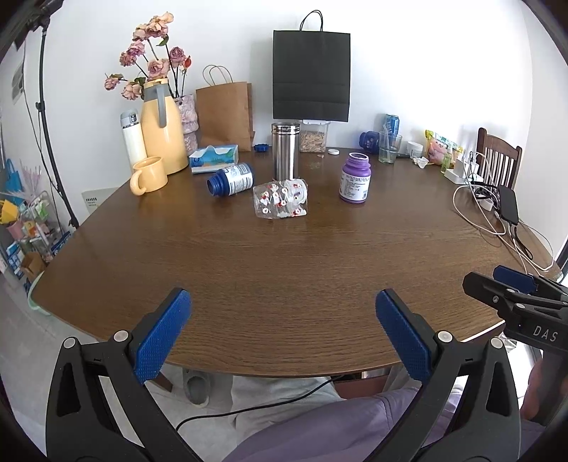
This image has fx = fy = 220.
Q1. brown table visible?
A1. yes

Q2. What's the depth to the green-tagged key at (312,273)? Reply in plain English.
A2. I can't find the green-tagged key in this picture.

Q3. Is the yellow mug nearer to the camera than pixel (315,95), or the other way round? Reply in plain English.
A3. Between pixel (315,95) and the yellow mug, the one closer to the camera is the yellow mug.

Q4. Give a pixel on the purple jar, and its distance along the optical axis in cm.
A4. (355,178), 41.5 centimeters

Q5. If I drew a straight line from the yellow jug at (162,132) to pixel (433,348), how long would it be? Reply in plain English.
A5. The distance from the yellow jug at (162,132) to pixel (433,348) is 67.5 centimeters.

